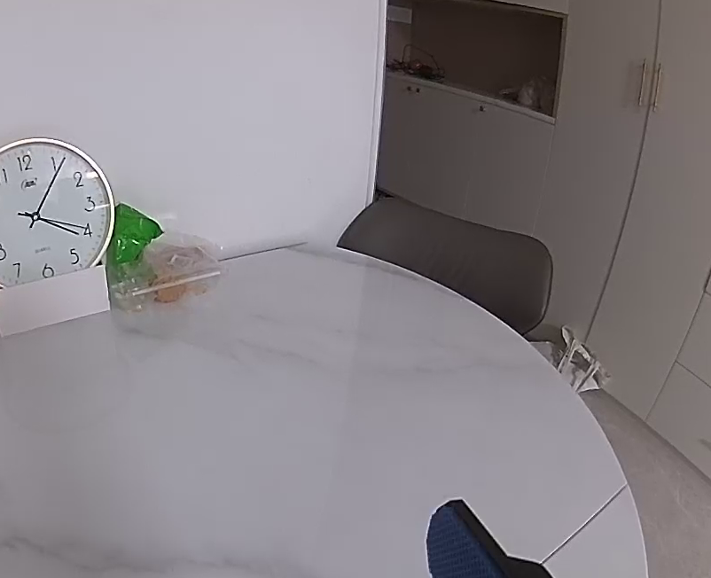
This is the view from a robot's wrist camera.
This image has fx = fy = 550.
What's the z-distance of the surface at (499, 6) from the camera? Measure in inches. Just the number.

81.7

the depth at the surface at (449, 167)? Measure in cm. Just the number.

255.0

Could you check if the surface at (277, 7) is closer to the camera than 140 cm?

yes

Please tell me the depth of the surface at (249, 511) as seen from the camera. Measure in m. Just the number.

0.536

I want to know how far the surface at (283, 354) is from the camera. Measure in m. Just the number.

0.798

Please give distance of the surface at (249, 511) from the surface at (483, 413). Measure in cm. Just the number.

36.3

